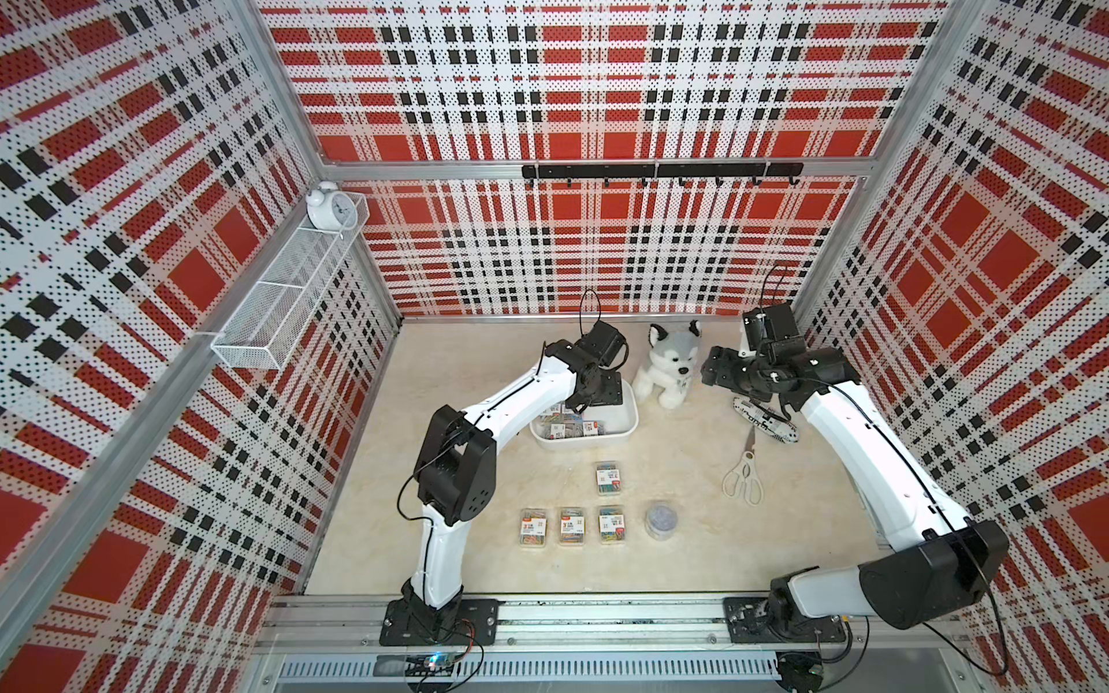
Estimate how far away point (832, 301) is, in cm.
111.6
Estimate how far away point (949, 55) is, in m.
0.749
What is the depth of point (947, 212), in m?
0.767
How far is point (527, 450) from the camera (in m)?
0.961
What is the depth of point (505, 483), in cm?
92.1
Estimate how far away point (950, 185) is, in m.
0.760
